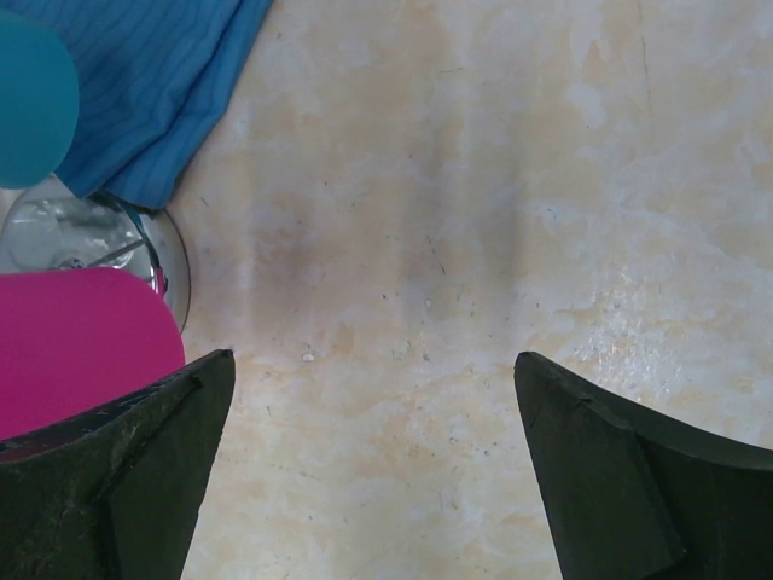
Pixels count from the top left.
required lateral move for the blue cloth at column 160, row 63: left
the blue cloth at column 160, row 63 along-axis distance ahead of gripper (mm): 205
